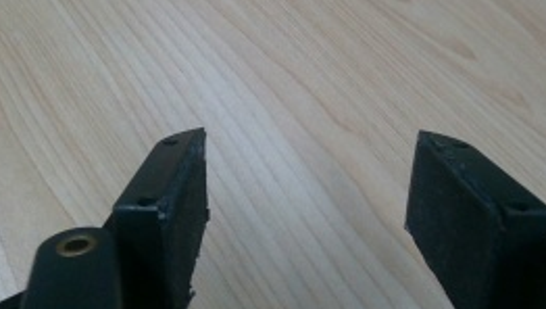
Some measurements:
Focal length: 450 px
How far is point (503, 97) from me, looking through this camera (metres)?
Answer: 0.235m
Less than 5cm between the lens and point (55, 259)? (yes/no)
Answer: No
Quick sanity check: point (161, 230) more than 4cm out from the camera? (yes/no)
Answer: Yes
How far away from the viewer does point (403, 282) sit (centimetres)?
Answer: 17.5cm
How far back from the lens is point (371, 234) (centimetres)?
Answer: 18.3cm
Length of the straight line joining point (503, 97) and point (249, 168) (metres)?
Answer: 0.142m
